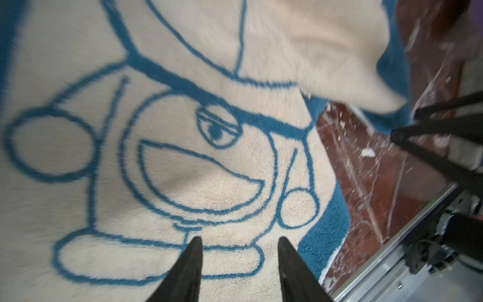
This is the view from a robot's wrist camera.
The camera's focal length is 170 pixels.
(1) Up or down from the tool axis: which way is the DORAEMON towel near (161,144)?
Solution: up
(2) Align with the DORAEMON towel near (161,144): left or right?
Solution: left
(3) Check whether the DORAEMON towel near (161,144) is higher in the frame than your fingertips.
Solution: yes
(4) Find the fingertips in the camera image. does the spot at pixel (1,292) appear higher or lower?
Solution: lower
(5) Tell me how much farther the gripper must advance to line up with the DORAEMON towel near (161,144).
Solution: 6.1 cm
